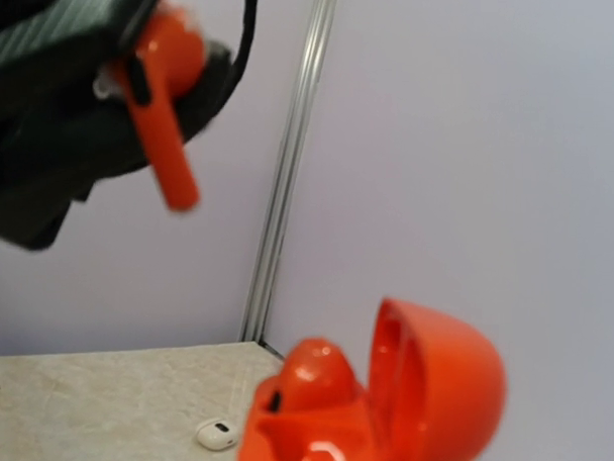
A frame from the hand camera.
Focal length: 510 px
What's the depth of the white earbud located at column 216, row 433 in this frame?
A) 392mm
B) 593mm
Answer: B) 593mm
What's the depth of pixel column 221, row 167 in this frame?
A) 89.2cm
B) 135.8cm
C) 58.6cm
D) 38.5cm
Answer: A) 89.2cm
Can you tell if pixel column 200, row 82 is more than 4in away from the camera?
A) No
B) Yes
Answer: A) No
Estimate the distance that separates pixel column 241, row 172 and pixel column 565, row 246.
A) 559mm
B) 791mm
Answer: A) 559mm
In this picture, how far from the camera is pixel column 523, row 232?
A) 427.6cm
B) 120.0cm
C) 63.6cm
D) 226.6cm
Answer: C) 63.6cm
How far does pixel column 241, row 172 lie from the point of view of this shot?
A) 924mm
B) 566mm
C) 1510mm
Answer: A) 924mm
